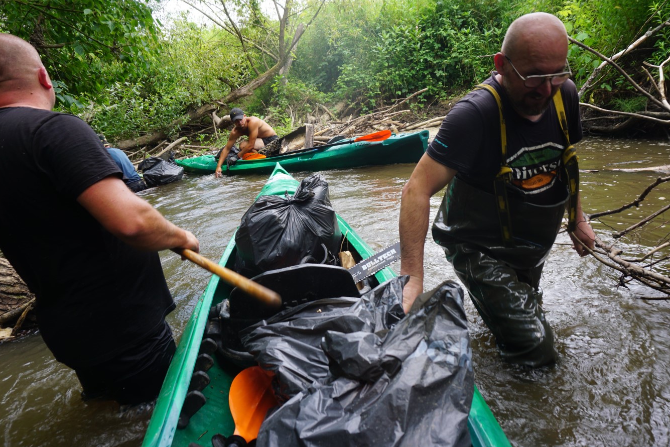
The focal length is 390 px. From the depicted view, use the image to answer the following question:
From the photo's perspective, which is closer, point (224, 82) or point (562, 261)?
point (562, 261)

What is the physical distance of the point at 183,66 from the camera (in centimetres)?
1416

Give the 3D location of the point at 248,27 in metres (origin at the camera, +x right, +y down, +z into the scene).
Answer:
(-4.07, -9.22, 17.99)

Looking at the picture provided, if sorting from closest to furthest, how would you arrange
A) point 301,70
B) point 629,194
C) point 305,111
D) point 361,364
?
point 361,364 → point 629,194 → point 305,111 → point 301,70

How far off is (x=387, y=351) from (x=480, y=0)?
14567 mm

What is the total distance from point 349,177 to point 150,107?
394 inches

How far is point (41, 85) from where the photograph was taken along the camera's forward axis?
159cm

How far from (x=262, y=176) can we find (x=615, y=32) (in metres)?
7.55

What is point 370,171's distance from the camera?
841cm

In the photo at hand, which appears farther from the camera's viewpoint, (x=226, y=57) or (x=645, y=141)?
(x=226, y=57)

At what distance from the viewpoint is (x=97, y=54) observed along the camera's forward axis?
518cm

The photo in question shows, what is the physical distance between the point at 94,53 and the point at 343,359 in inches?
237

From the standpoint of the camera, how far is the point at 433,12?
13.1 m

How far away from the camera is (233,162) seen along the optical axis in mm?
9536

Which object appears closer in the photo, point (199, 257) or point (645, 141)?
point (199, 257)

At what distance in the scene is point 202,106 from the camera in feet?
53.0

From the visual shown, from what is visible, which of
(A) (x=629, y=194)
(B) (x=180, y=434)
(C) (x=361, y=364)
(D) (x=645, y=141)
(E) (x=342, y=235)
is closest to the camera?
(C) (x=361, y=364)

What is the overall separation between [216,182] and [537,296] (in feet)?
27.7

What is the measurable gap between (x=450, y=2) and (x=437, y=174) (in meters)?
13.7

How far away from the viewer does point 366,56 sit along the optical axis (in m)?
14.7

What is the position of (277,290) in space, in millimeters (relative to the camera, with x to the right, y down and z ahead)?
(-273, 317, 1866)

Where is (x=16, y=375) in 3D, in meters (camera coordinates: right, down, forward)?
(-2.32, 1.11, 2.91)

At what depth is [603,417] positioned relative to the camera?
1.96 m
